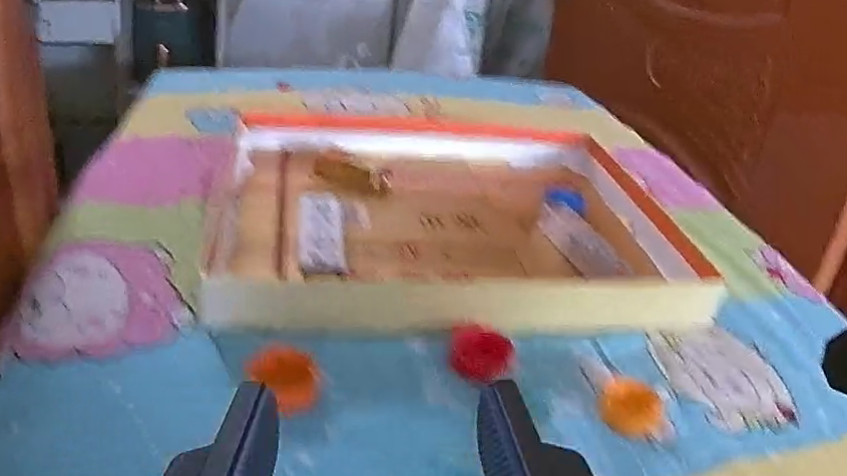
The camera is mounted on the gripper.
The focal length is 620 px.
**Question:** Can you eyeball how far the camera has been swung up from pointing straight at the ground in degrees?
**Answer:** 60°

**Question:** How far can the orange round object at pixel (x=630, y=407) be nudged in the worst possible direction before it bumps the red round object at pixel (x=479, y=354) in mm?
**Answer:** 46mm

